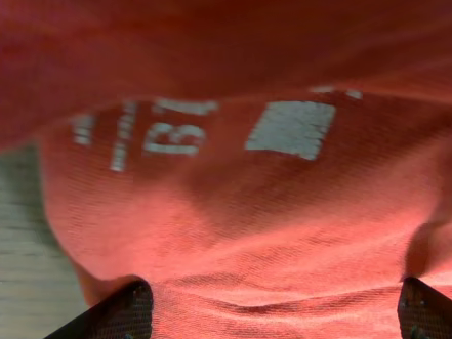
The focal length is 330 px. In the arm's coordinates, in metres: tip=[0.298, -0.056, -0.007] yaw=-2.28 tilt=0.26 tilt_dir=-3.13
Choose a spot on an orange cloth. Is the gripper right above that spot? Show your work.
Orange cloth: pixel (281, 193)
Spot straight below the gripper: (261, 283)
Gap right in the image ≈ 0.005 m
Gap up in the image ≈ 0.033 m
Image right, in the arm's axes = (cos(yaw), sin(yaw)) = (cos(-2.28), sin(-2.28)) = (-0.651, -0.759)
Image up, in the arm's axes = (-sin(yaw), cos(yaw)) = (0.759, -0.651)
Move = gap right × image right + gap up × image up = 0.005 × (-0.651, -0.759) + 0.033 × (0.759, -0.651) = (0.022, -0.025) m
Target = tip + move = (0.298, -0.056) + (0.022, -0.025) = (0.320, -0.081) m
Distance to move = √(0.022² + (-0.025)²) = 0.033 m
Lined up (within 0.02 m)? 0.033 ≥ 0.02, so no
